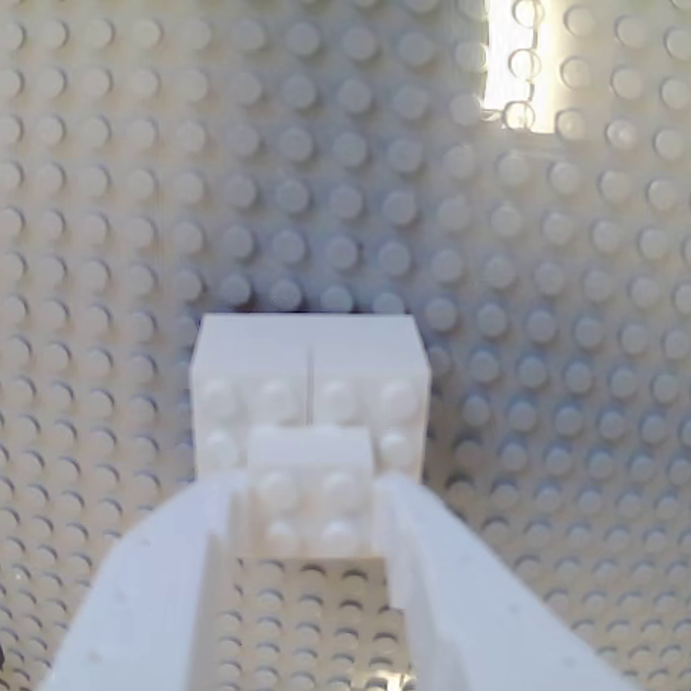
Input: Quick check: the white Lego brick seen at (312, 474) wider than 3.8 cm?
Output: nope
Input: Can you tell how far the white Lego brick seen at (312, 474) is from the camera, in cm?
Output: 11.1 cm
